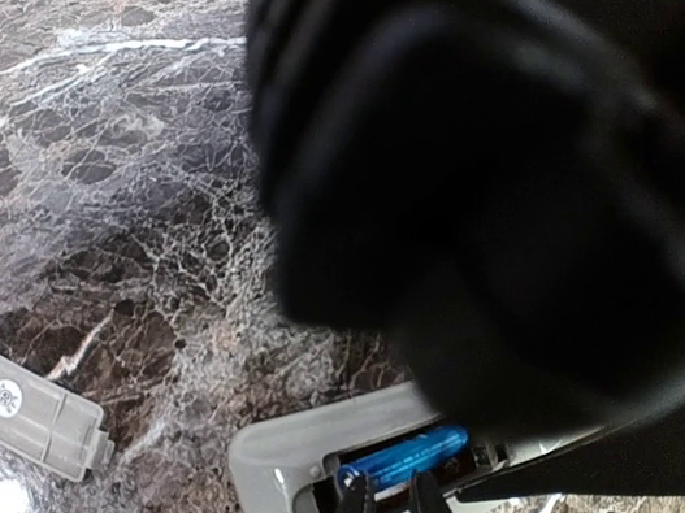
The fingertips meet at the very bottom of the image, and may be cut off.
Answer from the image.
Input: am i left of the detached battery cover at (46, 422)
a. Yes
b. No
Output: b.
